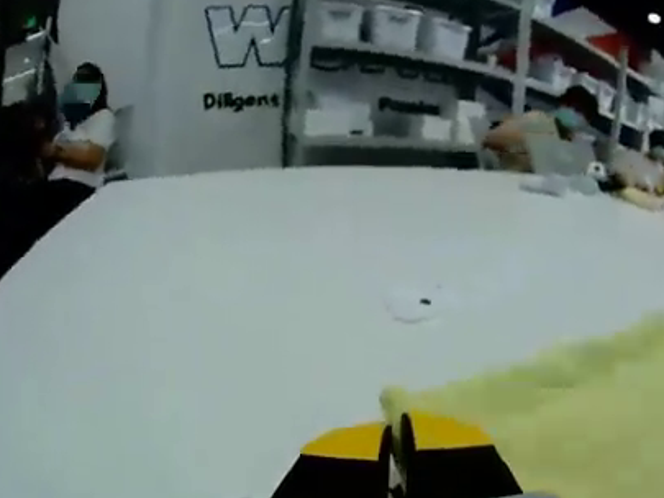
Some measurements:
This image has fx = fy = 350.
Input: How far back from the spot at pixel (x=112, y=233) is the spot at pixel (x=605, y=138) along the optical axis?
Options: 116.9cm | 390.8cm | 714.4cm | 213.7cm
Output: 213.7cm
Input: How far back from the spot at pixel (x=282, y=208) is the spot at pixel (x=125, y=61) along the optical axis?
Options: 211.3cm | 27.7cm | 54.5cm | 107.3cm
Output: 107.3cm
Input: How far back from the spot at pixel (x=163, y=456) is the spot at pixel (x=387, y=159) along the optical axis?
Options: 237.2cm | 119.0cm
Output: 237.2cm
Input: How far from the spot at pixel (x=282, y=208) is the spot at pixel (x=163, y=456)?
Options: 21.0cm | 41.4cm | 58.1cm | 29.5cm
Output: 41.4cm
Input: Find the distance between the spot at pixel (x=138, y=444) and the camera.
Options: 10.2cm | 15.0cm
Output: 15.0cm
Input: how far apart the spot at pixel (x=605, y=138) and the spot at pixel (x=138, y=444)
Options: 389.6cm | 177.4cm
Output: 389.6cm
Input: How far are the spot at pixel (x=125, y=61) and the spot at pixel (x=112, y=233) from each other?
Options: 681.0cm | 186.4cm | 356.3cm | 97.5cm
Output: 186.4cm
